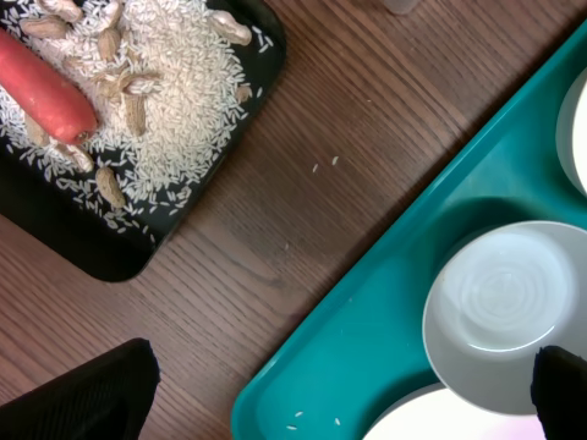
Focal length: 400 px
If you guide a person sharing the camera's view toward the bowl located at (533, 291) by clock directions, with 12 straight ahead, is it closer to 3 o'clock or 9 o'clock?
3 o'clock.

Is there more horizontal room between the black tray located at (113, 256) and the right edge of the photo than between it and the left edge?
Yes.

